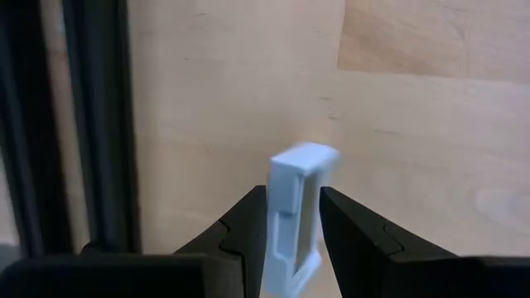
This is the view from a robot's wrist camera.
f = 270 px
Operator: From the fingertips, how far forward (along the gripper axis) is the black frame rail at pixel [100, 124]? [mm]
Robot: 33mm
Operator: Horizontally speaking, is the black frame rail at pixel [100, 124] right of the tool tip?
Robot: No
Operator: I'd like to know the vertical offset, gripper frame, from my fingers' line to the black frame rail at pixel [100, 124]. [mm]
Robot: 22mm up
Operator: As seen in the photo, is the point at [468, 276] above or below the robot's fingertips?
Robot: Below
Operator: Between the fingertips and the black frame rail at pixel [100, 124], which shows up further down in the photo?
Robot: The fingertips
